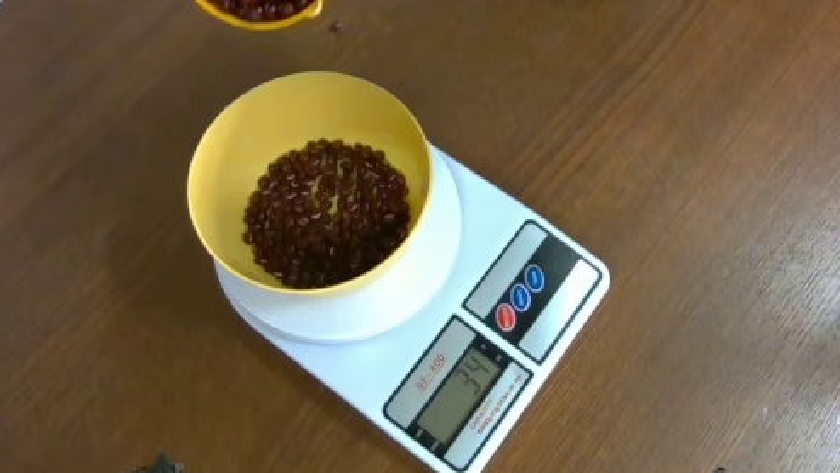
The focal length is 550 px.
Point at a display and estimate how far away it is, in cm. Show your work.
Pixel: (473, 375)
Edges: (430, 433), (487, 358)
Size in the image = sqrt((487 - 430)**2 + (433 - 358)**2) = 94 px
Real size ~ 5.1 cm
Depth = focal length * real size / size in the image = 550 * 5.1 / 94 = 29.8 cm
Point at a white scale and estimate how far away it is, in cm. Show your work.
Pixel: (436, 347)
Edges: (334, 388), (488, 183)
Size in the image = sqrt((488 - 334)**2 + (388 - 183)**2) = 256 px
Real size ~ 15.1 cm
Depth = focal length * real size / size in the image = 550 * 15.1 / 256 = 32.4 cm
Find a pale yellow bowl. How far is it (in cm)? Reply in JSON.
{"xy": [306, 108], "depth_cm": 30.0}
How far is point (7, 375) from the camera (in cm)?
32.9
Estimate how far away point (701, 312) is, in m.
0.334
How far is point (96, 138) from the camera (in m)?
0.376
